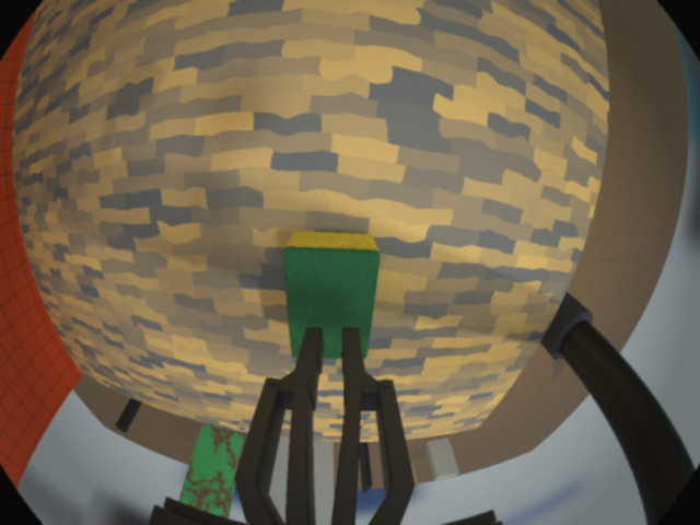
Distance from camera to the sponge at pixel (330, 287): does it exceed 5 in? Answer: Yep.
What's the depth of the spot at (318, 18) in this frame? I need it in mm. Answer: ~121 mm.
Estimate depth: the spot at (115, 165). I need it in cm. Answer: ~15.1 cm.
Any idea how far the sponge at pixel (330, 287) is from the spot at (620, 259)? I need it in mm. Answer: ~2732 mm.
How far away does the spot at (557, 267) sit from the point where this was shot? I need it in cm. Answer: ~22.0 cm.
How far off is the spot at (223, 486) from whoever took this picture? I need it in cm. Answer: ~114.6 cm.
